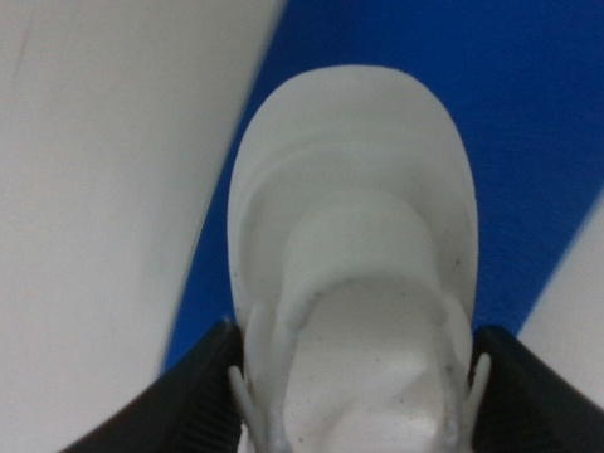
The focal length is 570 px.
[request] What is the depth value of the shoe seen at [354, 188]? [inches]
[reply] 5.5
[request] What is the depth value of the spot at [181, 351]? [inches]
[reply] 7.3
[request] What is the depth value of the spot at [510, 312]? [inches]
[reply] 6.5
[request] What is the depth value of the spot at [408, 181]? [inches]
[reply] 5.7
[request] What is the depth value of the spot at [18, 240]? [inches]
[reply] 7.3
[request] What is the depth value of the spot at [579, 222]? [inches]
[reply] 6.1
